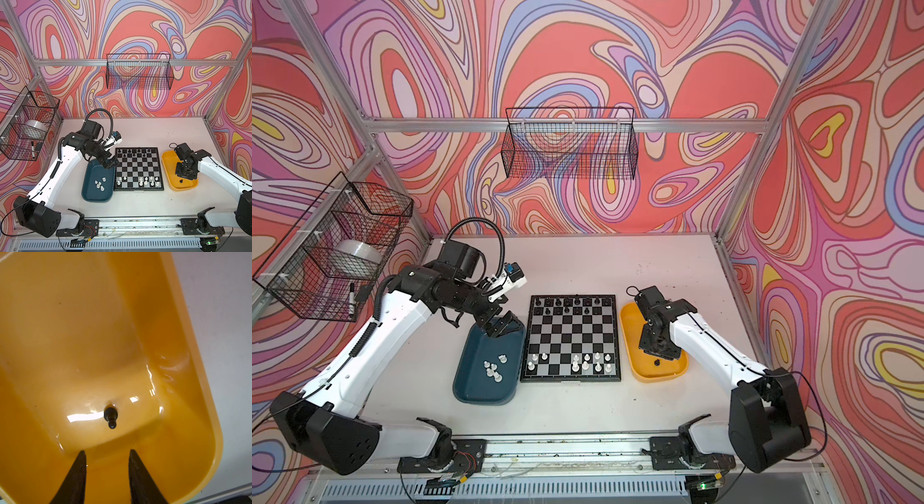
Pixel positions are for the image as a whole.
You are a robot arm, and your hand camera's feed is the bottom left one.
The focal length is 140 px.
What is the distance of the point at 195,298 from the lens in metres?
0.147

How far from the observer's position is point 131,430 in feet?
0.561

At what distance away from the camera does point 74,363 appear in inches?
5.43

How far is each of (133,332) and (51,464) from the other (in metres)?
0.153

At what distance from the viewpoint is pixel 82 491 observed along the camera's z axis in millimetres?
73

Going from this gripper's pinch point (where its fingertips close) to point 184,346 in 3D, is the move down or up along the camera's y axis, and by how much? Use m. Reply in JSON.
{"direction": "up", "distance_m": 0.068}

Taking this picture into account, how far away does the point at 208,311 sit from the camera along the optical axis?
6.00 inches

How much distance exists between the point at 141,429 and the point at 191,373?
9.7 cm

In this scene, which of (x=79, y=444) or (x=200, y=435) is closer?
(x=200, y=435)

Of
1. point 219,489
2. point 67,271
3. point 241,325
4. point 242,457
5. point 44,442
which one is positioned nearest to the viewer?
point 67,271

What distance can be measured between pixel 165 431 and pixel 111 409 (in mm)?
64

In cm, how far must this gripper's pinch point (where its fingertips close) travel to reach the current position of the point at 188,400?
7.7

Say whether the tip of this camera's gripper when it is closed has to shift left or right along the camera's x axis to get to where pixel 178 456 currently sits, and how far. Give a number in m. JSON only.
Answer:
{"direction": "right", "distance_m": 0.063}

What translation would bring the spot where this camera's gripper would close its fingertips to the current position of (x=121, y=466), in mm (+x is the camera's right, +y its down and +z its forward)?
(9, 41, 64)

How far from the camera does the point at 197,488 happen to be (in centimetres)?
12.1

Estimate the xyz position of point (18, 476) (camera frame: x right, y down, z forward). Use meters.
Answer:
(-0.087, 0.075, 0.104)

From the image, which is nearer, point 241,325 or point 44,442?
point 44,442

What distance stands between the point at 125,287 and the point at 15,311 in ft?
0.334

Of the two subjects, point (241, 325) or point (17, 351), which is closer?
point (17, 351)

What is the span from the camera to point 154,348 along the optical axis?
13.3cm

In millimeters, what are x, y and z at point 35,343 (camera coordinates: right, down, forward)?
(-88, -31, 125)

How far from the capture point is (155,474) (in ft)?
0.460

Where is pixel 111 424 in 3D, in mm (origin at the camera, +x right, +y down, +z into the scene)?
(-15, 43, 138)

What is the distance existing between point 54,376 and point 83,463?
3.55 inches

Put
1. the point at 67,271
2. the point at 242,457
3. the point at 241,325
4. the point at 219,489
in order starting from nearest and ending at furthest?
1. the point at 67,271
2. the point at 241,325
3. the point at 242,457
4. the point at 219,489

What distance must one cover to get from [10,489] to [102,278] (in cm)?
17.8

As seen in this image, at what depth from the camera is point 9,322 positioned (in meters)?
0.116
